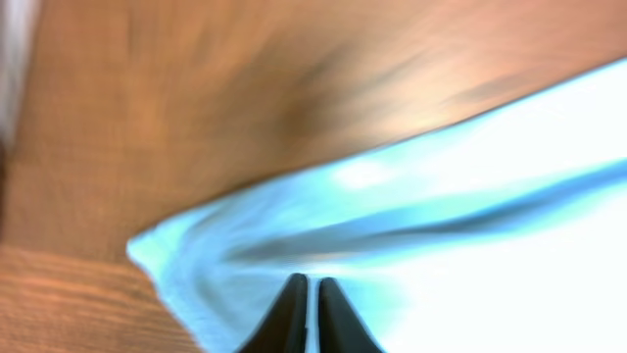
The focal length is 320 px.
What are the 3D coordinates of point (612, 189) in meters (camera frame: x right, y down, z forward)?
(0.153, 0.006, 0.162)

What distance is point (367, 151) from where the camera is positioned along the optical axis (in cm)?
16.6

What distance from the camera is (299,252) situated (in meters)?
0.174

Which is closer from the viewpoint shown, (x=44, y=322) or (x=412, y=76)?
(x=412, y=76)

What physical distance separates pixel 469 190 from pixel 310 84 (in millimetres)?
100

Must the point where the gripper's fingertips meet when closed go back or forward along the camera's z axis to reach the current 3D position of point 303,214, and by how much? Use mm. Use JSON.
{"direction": "forward", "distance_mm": 76}

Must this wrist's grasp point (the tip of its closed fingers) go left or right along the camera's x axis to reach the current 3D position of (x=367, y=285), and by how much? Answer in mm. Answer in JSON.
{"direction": "right", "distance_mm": 30}

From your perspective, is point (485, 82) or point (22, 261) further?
point (22, 261)

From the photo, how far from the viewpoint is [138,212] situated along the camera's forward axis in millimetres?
175

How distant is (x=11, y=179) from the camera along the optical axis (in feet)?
0.576

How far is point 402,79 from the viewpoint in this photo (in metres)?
0.161

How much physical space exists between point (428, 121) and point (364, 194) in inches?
1.96

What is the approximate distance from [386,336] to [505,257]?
0.078 m

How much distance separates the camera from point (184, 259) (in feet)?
0.580

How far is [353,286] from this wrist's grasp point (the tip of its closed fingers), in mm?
87

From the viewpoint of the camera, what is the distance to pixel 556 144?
16.1 centimetres

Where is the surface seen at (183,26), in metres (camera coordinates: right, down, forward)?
(-0.068, -0.077, 0.162)

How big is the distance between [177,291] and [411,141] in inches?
6.03

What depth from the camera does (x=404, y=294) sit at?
174 mm

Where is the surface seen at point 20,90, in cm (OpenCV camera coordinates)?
(-15.6, -4.6, 16.7)

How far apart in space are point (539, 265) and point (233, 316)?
170 millimetres

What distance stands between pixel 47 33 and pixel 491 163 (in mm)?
242

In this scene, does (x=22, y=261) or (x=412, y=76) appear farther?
(x=22, y=261)

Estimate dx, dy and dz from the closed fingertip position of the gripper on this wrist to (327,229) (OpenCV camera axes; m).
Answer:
(0.008, -0.006, 0.076)

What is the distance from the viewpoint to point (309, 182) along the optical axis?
16.9cm
